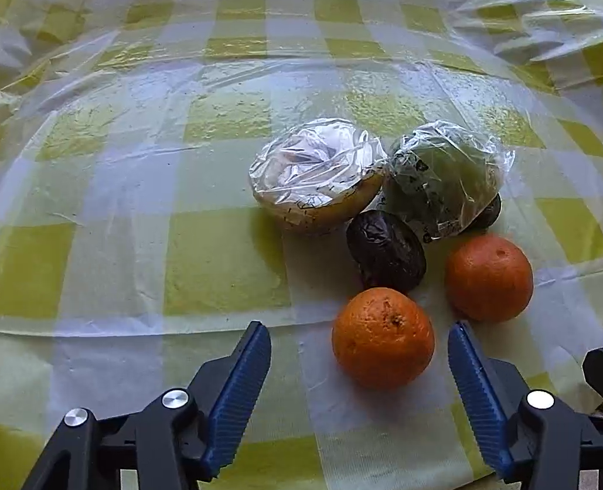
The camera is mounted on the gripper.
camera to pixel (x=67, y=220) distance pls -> 170 mm
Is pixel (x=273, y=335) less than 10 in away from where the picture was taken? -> yep
